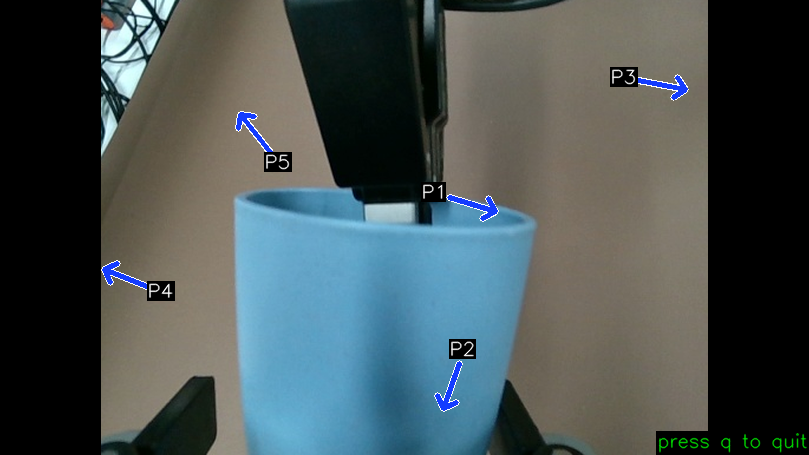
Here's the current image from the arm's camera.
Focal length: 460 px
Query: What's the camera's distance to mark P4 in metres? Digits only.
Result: 0.54
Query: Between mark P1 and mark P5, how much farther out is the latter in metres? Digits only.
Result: 0.45
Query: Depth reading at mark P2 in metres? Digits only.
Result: 0.12
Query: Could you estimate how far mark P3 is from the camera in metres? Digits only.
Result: 0.63
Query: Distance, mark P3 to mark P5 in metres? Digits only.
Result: 0.61
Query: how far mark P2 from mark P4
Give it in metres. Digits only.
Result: 0.56
